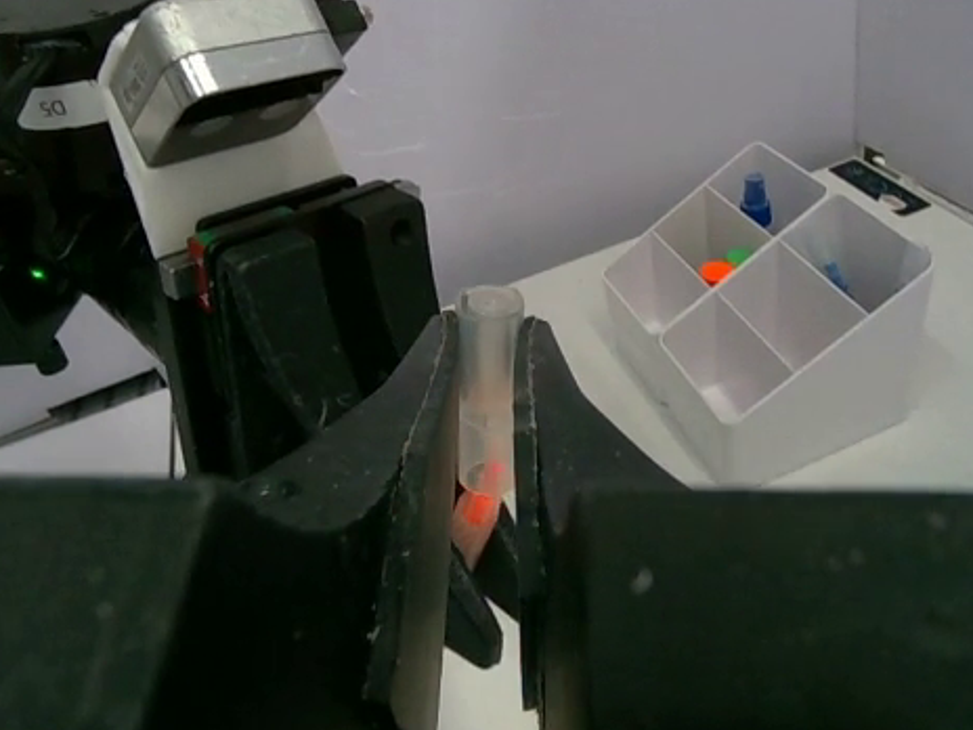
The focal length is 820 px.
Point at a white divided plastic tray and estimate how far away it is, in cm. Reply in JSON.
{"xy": [781, 368], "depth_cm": 50.4}
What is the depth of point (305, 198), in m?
0.228
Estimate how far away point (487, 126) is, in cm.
73.4
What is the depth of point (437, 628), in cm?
10.6
